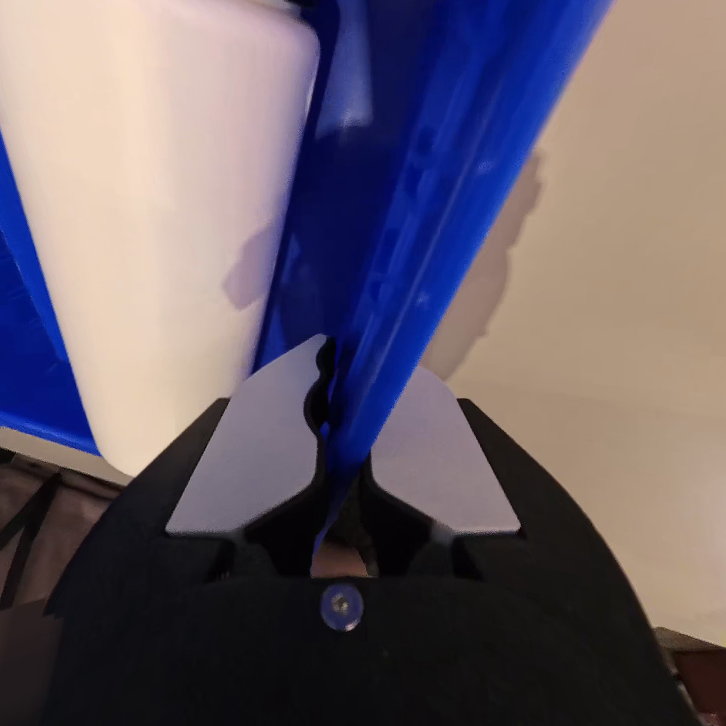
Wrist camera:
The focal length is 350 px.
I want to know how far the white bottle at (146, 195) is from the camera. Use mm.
86 mm
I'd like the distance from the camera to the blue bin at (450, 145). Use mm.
63 mm
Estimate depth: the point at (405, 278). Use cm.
7.1 cm
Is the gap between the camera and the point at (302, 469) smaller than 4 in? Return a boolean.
True
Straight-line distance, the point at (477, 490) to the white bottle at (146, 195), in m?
0.104 m
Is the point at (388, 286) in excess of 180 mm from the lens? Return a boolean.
False
